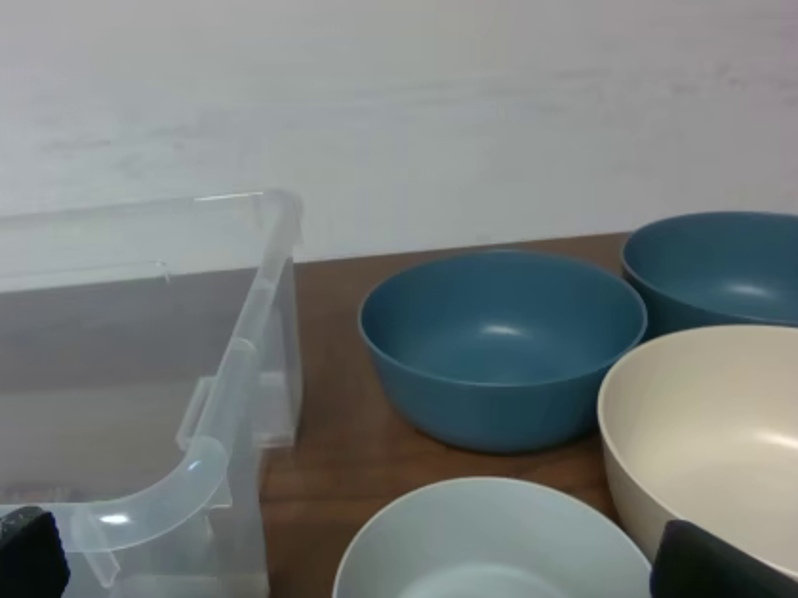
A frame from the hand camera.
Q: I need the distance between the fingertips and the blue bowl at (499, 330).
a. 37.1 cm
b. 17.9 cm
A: a
